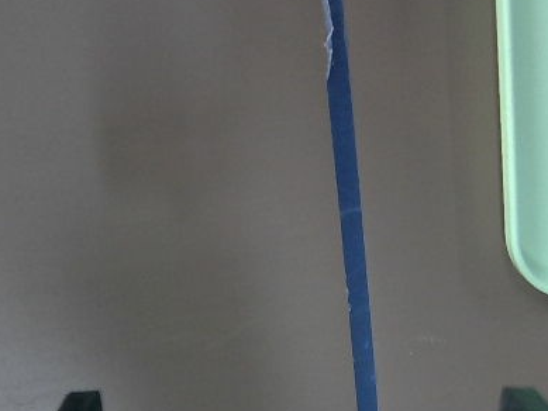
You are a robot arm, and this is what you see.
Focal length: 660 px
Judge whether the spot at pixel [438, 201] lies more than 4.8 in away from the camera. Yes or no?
Yes
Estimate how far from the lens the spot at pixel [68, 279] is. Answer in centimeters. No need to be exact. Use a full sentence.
From the viewpoint of this photo, the spot at pixel [68, 279] is 26 cm away.
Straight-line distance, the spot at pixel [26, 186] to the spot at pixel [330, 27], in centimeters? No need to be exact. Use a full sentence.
The real-world distance between the spot at pixel [26, 186] and the spot at pixel [330, 27] is approximately 13 cm.
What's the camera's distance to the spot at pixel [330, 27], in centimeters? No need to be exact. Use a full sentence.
The depth of the spot at pixel [330, 27] is 26 cm.
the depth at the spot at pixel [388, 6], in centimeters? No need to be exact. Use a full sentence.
The spot at pixel [388, 6] is at a depth of 26 cm.
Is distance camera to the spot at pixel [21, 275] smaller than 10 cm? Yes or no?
No
